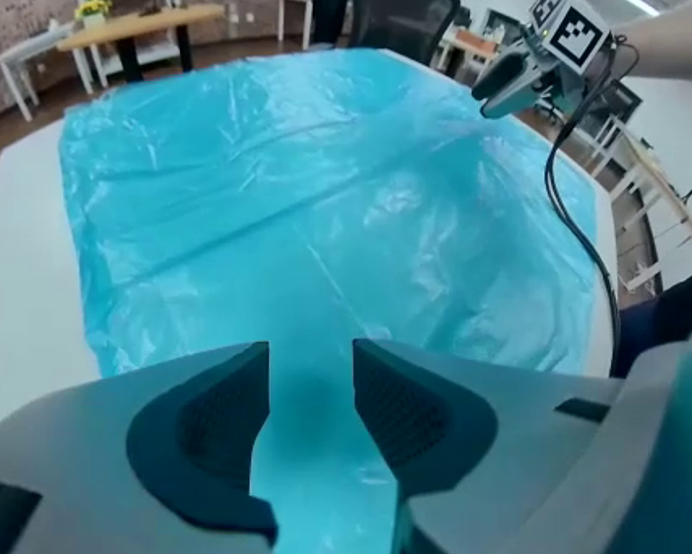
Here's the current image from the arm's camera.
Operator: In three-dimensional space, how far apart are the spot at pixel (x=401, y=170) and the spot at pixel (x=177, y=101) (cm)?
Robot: roughly 28.0 cm
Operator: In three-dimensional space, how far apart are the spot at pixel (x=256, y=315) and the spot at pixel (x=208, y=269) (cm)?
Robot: roughly 4.3 cm
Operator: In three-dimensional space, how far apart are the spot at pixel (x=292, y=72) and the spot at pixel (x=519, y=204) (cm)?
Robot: roughly 36.6 cm
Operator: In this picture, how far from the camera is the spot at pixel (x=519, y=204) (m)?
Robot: roughly 0.245 m
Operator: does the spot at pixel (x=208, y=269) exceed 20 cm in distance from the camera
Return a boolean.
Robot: false
